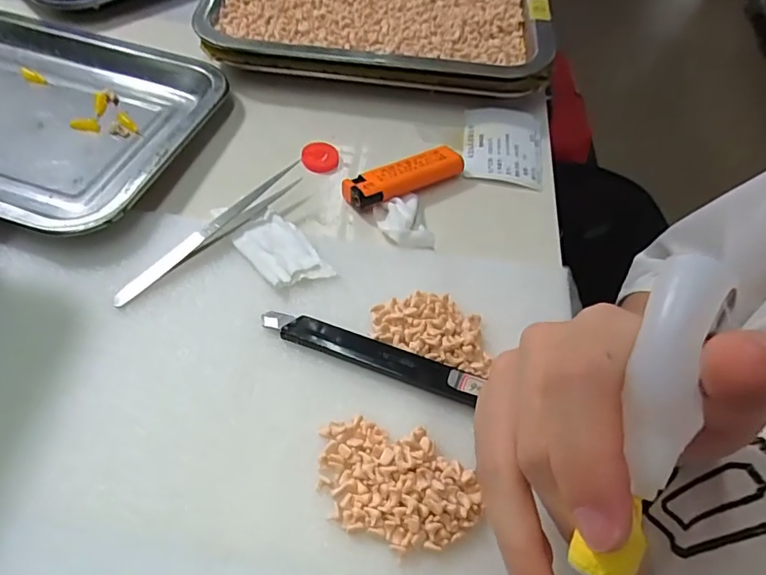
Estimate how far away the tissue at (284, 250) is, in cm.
28.4
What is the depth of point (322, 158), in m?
0.329
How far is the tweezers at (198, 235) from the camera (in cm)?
29.0
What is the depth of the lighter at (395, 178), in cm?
31.9
